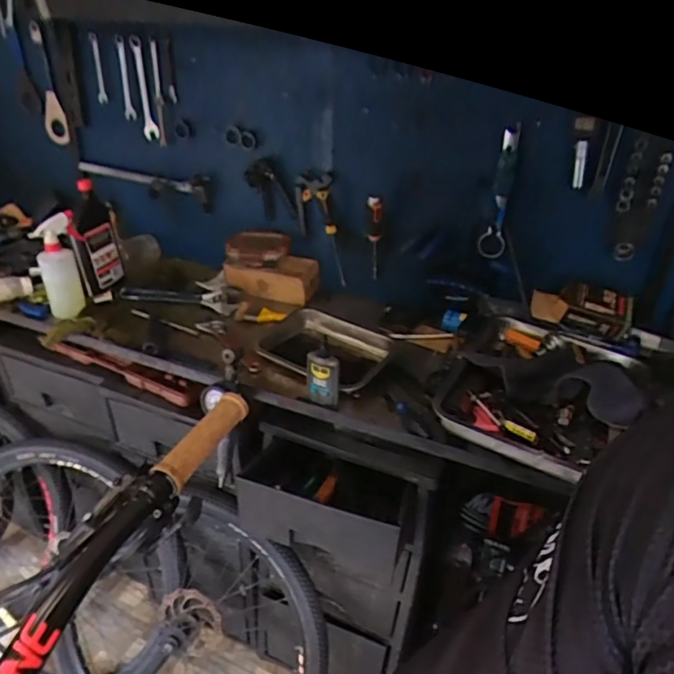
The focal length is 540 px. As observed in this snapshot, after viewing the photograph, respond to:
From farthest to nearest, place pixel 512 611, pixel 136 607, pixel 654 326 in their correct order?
1. pixel 136 607
2. pixel 654 326
3. pixel 512 611

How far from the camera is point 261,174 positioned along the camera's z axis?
1.17 m

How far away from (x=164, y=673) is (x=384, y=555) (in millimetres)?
863

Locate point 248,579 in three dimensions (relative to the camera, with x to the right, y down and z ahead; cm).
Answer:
(-20.6, 56.3, 125.3)

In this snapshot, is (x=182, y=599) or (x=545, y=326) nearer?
(x=545, y=326)

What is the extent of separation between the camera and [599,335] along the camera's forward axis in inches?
39.69

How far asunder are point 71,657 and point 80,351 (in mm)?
687

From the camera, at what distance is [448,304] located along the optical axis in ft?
3.92

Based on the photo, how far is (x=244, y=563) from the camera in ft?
4.07

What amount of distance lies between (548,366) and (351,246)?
52.0cm

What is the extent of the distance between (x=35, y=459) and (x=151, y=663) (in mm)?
530

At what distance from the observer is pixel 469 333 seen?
109.3 centimetres

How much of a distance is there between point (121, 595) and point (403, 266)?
1111 millimetres

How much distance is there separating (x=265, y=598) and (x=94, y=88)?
4.149 ft

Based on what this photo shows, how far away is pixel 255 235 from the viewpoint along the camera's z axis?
120.4cm

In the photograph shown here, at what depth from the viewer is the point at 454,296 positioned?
1.17 m

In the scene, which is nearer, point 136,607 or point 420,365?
point 420,365

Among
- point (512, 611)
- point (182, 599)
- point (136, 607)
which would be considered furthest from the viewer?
point (136, 607)

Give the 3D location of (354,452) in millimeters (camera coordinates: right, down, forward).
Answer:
(33, 214, 997)

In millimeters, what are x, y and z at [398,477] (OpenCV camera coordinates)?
(110, 250, 960)

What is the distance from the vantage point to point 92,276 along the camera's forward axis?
1.25 meters

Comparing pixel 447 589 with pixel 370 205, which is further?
pixel 447 589

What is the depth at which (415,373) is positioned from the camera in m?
1.04
